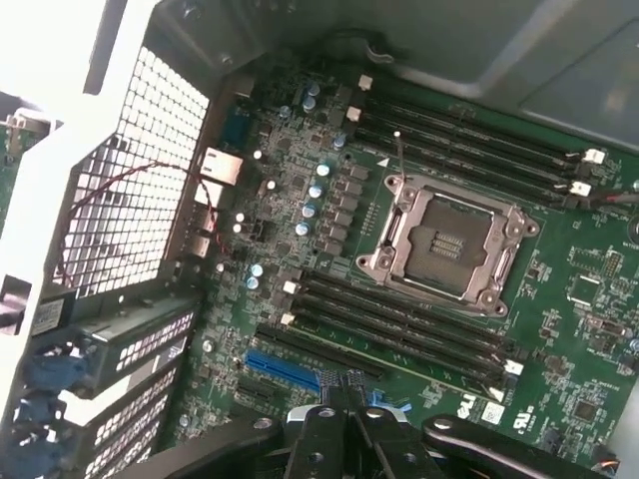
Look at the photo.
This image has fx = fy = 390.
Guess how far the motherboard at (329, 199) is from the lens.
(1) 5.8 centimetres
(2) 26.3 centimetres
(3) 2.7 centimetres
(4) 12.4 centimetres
(2)
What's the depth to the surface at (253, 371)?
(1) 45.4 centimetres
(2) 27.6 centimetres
(2)
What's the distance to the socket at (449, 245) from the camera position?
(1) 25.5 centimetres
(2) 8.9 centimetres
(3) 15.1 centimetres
(1)
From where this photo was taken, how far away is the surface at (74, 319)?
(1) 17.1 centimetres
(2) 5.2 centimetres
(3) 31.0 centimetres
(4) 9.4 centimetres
(1)
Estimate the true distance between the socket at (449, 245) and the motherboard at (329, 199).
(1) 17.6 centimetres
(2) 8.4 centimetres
(2)
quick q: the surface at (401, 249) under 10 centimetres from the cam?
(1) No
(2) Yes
(1)
